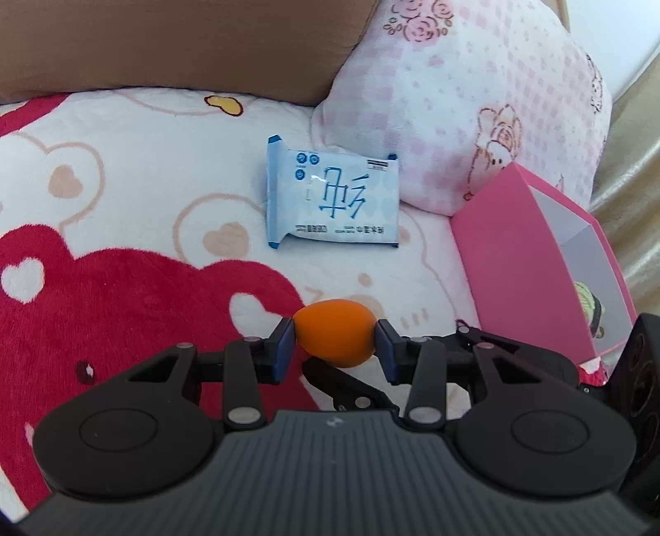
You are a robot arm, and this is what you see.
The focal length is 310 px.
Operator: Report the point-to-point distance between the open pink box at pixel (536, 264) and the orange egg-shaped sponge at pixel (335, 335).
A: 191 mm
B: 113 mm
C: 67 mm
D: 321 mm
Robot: A: 191 mm
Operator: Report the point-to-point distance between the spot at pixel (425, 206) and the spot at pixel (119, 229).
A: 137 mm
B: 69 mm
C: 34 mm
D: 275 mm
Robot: D: 275 mm
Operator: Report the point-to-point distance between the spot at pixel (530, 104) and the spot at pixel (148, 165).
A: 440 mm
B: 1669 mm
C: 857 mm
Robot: A: 440 mm
